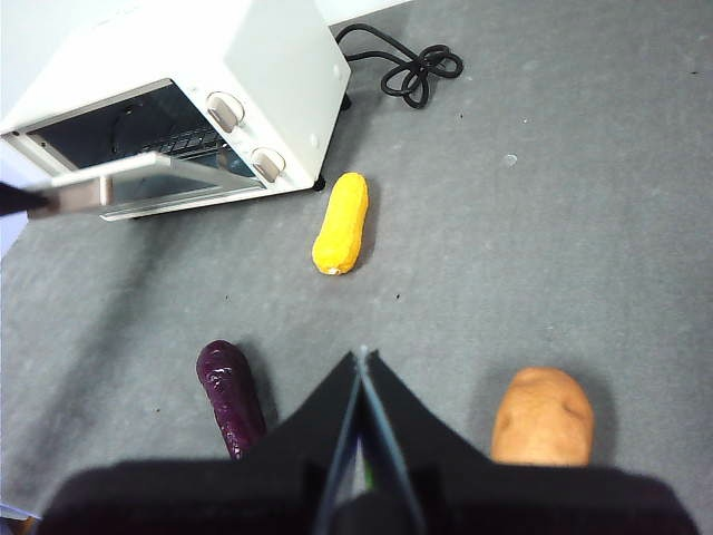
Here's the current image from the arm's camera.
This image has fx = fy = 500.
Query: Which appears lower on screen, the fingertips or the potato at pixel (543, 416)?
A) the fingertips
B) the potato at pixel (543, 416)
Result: B
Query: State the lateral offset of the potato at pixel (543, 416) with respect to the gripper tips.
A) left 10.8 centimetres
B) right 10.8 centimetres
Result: B
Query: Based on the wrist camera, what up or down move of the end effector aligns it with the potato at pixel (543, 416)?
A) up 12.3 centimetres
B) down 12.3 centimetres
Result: B
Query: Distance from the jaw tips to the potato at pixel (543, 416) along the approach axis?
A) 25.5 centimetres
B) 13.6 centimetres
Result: B
